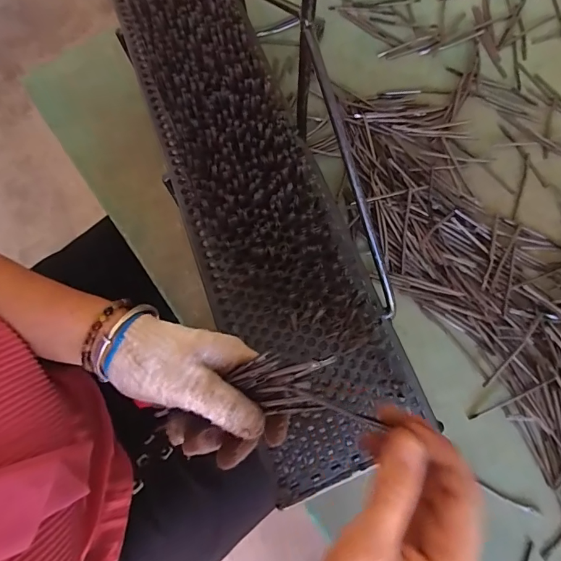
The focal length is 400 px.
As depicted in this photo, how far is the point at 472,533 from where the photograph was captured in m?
0.213

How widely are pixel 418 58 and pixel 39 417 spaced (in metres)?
0.570

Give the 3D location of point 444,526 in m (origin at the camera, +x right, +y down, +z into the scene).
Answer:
(0.085, 0.121, 0.218)

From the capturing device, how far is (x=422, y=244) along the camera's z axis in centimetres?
44.0

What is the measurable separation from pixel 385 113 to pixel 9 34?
1.411m

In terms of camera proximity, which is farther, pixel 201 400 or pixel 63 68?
pixel 63 68

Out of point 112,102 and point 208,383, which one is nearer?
point 208,383

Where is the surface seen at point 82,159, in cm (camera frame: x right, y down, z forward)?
(-25.0, -16.0, 52.7)

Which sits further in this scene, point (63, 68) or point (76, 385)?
point (63, 68)

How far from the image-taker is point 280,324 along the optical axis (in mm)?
377

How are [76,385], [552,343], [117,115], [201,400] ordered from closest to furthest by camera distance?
[201,400], [552,343], [76,385], [117,115]

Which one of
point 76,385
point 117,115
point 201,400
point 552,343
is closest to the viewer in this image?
point 201,400

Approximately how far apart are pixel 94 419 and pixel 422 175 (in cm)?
44.2

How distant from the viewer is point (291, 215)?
0.358m

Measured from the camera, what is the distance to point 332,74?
0.500m

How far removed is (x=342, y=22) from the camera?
529mm

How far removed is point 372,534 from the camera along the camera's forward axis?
21.6cm

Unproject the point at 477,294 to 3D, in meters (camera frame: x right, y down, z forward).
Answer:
(0.217, 0.012, 0.427)

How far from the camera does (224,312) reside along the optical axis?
38.2 centimetres

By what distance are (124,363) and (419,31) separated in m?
0.548

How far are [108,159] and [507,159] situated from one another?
0.506 meters

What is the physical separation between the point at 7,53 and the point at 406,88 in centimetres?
138.8

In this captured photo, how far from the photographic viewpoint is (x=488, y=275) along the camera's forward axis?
0.429 m
